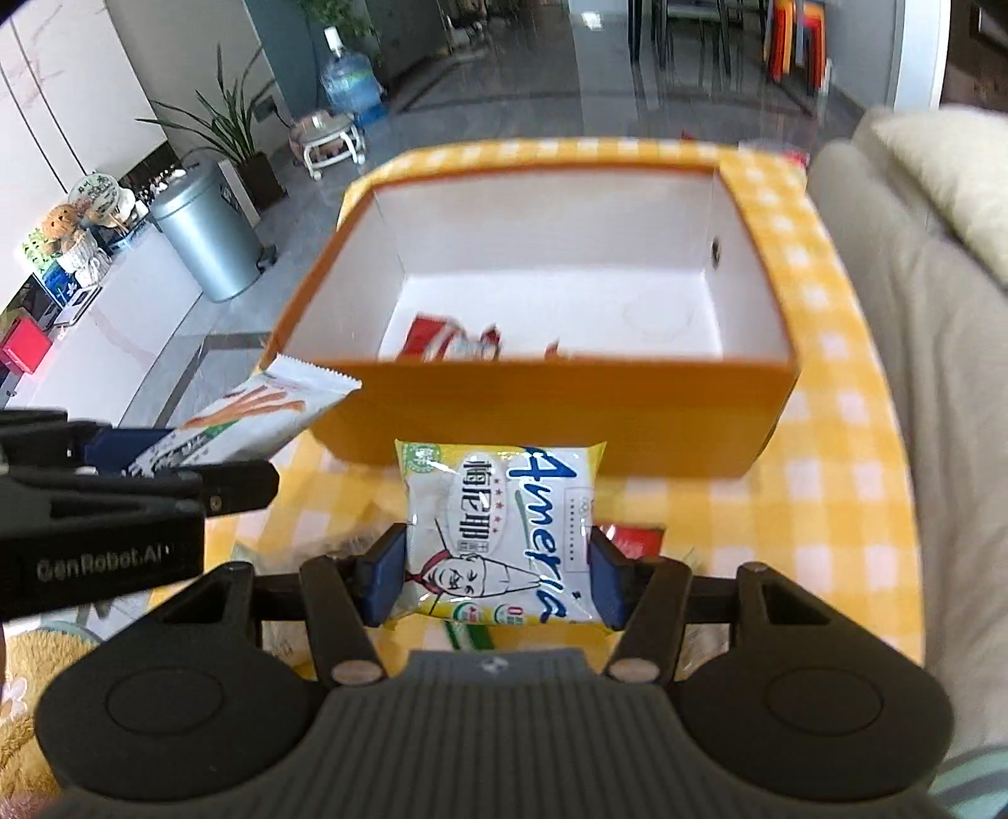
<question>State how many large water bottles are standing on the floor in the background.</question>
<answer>There is one large water bottle.</answer>
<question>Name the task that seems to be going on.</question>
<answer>Putting snacks into a box</answer>
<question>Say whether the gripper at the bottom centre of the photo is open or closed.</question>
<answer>It is closed around a snack packet.</answer>
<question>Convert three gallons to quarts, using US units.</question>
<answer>Three US gallons is 12 quarts.</answer>
<question>To pick up the yellow-and-white snack bag at (x=504, y=536), how wide is it across (centimeters)?</question>
<answer>5.2</answer>
